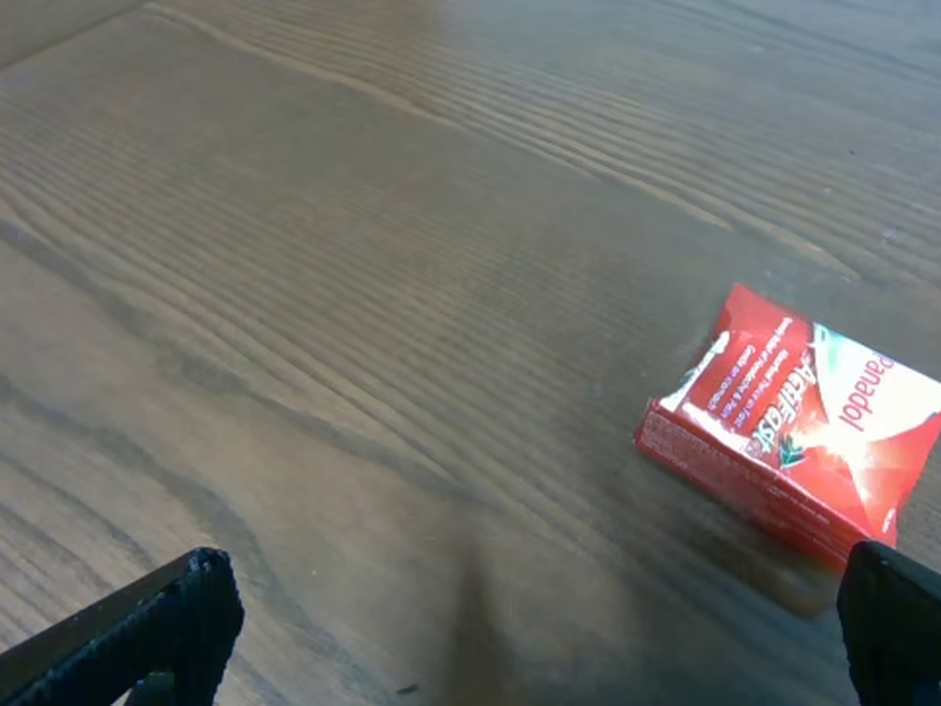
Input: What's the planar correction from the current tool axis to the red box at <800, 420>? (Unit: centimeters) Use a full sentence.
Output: The in-plane displacement from the gripper axis to the red box at <800, 420> amounts to 8.9cm to the right and 3.7cm down.
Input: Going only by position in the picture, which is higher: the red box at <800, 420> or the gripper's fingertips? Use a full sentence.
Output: The red box at <800, 420> is higher in the picture.
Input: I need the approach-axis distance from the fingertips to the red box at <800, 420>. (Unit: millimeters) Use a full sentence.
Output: Along where the gripper points, the separation between its tips and the red box at <800, 420> is 103mm.
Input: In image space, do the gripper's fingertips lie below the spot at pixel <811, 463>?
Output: Yes.
